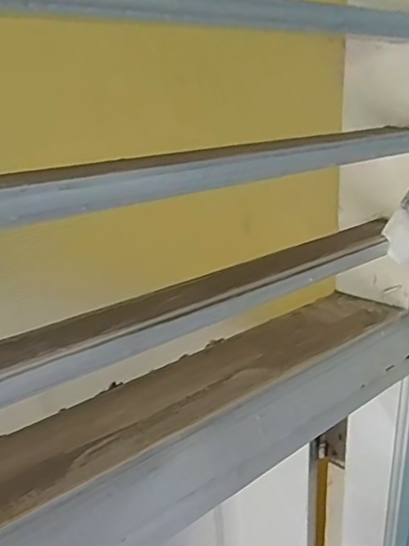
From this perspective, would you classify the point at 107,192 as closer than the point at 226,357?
Yes

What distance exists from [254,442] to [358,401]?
148mm

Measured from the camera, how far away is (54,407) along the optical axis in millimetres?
407

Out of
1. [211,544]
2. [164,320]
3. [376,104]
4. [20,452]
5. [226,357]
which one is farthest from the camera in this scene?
[211,544]

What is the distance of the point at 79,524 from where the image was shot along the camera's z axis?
304 mm

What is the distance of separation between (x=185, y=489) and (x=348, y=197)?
0.341 metres

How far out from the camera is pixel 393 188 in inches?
20.34

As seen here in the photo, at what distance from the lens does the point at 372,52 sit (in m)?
0.503

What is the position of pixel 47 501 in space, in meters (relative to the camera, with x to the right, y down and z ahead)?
(-0.085, 0.125, 0.297)

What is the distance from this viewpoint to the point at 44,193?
0.263 m

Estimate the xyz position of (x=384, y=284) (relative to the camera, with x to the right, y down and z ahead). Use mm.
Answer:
(183, 12, 542)

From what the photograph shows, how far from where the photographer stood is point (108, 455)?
333 millimetres

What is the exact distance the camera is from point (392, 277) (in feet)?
1.749

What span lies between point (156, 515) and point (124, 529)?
25 mm

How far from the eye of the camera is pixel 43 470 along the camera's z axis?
33.0 centimetres

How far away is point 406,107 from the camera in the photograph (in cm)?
48.7

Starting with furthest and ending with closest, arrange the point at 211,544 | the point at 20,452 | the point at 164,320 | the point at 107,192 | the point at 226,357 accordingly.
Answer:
the point at 211,544, the point at 226,357, the point at 20,452, the point at 164,320, the point at 107,192

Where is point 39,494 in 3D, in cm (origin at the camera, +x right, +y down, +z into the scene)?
(-9.1, 12.4, 30.4)

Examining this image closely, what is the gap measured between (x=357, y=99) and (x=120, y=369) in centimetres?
32.5

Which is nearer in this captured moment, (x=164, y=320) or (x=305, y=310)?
(x=164, y=320)

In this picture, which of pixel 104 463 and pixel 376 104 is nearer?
pixel 104 463

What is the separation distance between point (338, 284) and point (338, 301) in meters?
0.031

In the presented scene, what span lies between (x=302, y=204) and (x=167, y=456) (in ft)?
0.961
